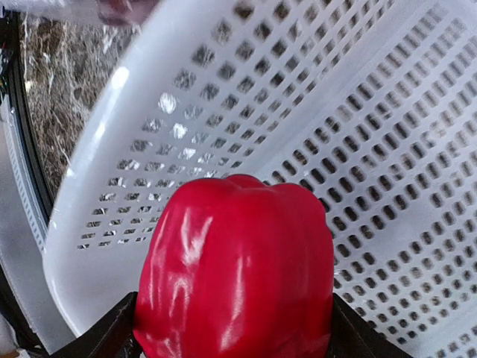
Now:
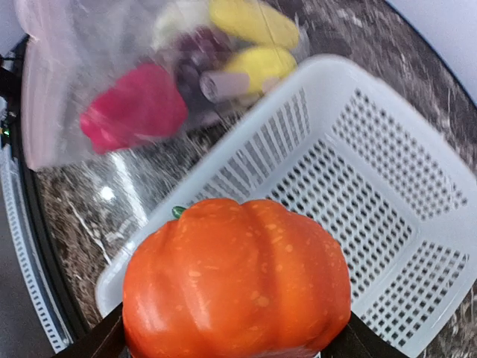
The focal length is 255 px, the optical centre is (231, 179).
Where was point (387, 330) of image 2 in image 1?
on the gripper
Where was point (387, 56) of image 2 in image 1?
out of view
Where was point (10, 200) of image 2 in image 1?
[14, 157]
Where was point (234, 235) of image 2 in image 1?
moved
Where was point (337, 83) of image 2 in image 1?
out of view
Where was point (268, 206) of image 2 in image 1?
moved
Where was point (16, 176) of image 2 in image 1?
[15, 128]
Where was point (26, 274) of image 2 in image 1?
[38, 241]
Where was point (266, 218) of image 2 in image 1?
moved
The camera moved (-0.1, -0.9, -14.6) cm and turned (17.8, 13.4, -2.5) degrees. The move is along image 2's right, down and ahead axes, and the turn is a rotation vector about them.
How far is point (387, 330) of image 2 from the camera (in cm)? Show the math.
Same point in image 1: it moves with the camera, so can't triangulate
Estimated depth: about 6.0 cm
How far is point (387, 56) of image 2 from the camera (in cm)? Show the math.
Same point in image 1: out of view, so can't triangulate
Estimated depth: about 30.6 cm
